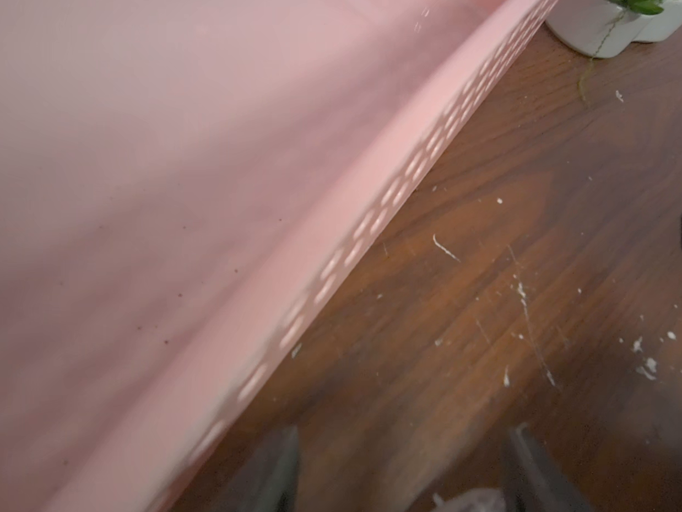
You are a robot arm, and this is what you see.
Question: Would shifting the gripper to the right, as the camera sees it, shrink its sideways misalignment with the white succulent planter located at column 584, row 19?
Answer: Yes.

Question: To open up the sideways distance to the white succulent planter located at column 584, row 19, should the arm shift left or right as seen by the wrist camera?
Answer: Left.

